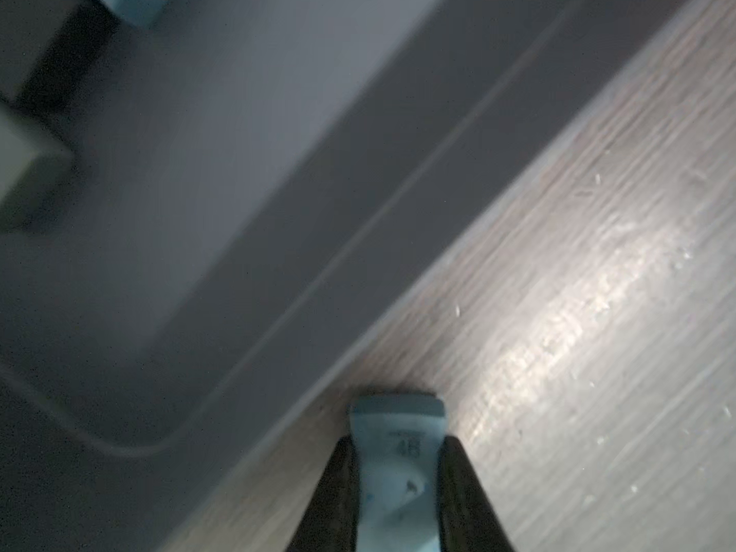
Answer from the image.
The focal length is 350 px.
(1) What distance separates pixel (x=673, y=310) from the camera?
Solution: 3.4 inches.
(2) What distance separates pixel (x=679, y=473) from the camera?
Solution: 3.7 inches.
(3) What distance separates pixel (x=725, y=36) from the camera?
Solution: 2.8 inches.
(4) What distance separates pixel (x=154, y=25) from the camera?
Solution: 3.0 inches.
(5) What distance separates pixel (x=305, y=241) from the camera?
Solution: 3.3 inches.
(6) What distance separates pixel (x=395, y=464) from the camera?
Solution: 3.3 inches.
